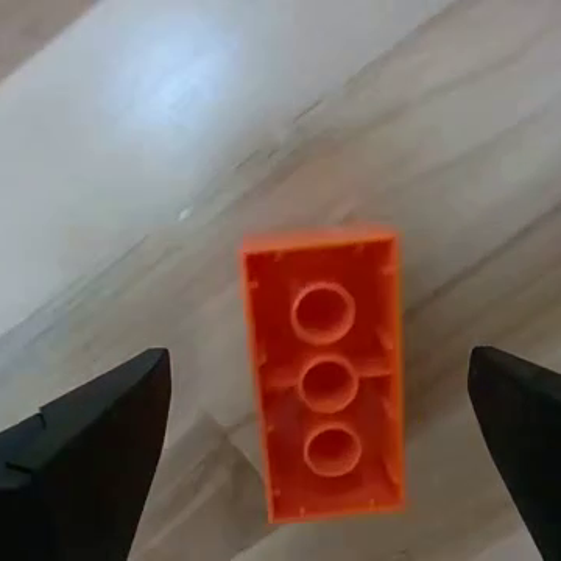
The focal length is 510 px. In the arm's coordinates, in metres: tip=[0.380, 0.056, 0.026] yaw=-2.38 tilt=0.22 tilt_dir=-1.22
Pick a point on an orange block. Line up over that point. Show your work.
Orange block: pixel (321, 275)
Where the gripper would land: (318, 372)
Gap right in the image ≈ 0.000 m
Gap up in the image ≈ 0.022 m
Image right, in the arm's axes = (cos(yaw), sin(yaw)) = (cos(-2.38), sin(-2.38)) = (-0.724, -0.690)
Image up, in the arm's axes = (-sin(yaw), cos(yaw)) = (0.690, -0.724)
Move = gap right × image right + gap up × image up = 0.000 × (-0.724, -0.690) + 0.022 × (0.690, -0.724) = (0.015, -0.016) m
New position = tip + move = (0.380, 0.056) + (0.015, -0.016) = (0.395, 0.040) m
Distance to move = √(0.015² + (-0.016)²) = 0.022 m
Lined up already (within 0.02 m)? 0.022 ≥ 0.02, so no
